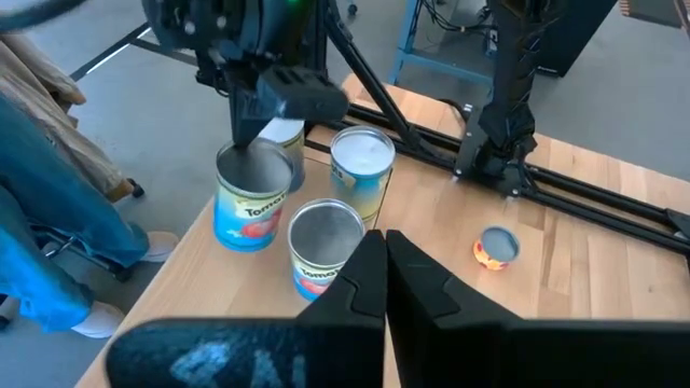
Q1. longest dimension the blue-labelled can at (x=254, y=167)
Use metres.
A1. I'd say 0.106 metres.

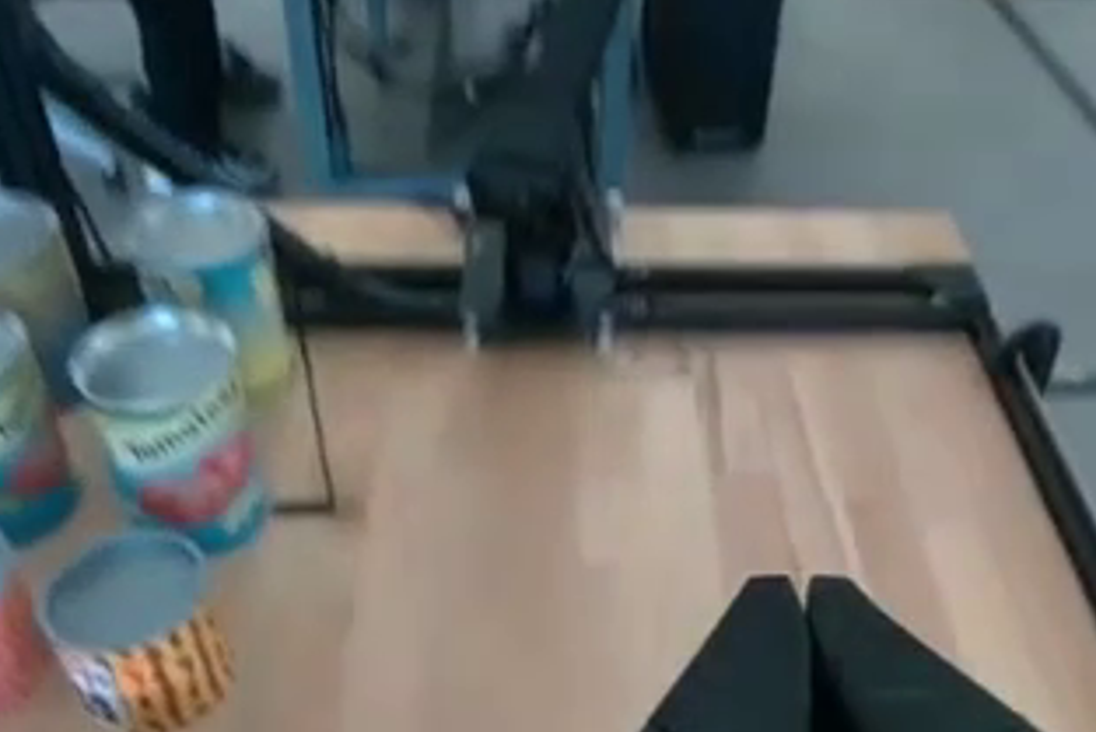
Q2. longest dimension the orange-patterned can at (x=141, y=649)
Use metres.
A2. I'd say 0.082 metres.

